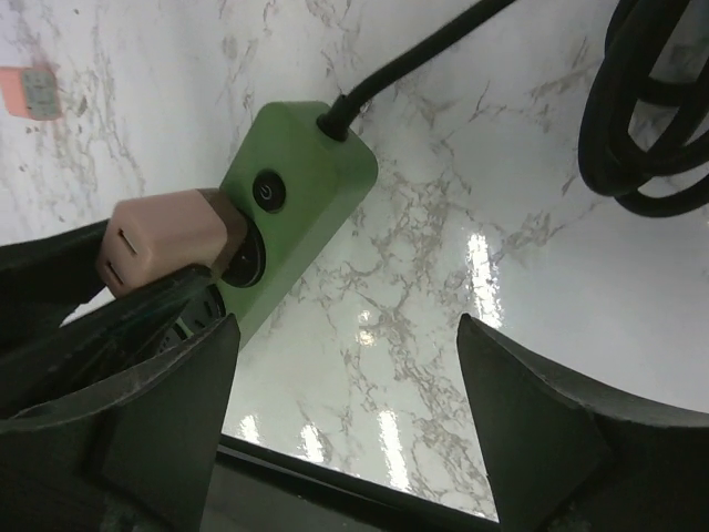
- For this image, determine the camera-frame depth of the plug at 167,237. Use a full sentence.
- The z-distance from the camera to the plug at 167,237 is 14.8 cm.
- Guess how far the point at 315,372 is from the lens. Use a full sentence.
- The distance between the lens and the point at 315,372 is 28.5 cm.
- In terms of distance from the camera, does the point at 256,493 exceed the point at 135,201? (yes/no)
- Yes
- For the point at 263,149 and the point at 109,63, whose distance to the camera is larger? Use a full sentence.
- Of the point at 263,149 and the point at 109,63, the more distant from the viewpoint is the point at 109,63.
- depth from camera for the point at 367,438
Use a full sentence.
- The point at 367,438 appears at a camera distance of 27.5 cm.
